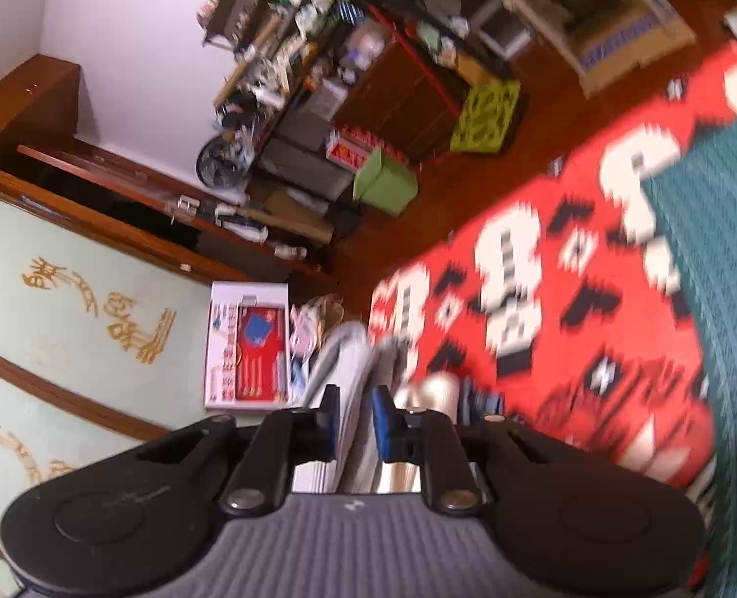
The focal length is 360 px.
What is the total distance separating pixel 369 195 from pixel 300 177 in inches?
32.56

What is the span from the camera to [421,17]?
0.964 m

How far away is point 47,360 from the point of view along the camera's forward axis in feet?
3.117

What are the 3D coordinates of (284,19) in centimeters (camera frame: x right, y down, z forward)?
(-36.3, -127.8, 124.5)

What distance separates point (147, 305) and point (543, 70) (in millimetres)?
1825

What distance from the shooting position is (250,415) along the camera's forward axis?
126.0cm

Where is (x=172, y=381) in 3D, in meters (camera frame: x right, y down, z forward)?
(-0.764, 0.321, 1.236)

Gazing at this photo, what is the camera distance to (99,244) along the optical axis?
1269 millimetres

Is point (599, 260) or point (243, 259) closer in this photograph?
point (599, 260)

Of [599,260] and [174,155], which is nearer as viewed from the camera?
[599,260]

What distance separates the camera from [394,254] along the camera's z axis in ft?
5.122

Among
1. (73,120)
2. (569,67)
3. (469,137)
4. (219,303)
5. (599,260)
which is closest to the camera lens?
(599,260)

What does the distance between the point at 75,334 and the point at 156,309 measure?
0.379 m

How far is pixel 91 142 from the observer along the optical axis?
1.909 meters

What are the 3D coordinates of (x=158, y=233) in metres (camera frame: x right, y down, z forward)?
(-1.042, -0.335, 1.565)

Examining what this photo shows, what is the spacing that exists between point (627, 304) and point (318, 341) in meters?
1.245

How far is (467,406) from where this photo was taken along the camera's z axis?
22.5cm

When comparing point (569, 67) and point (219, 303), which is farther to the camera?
point (219, 303)

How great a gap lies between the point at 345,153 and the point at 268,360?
3.648 feet

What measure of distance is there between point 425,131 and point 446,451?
5.348 ft

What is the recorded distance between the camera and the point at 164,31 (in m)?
1.321

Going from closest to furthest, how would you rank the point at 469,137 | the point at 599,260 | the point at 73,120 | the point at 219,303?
the point at 599,260, the point at 469,137, the point at 219,303, the point at 73,120

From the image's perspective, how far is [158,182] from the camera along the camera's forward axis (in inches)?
82.71
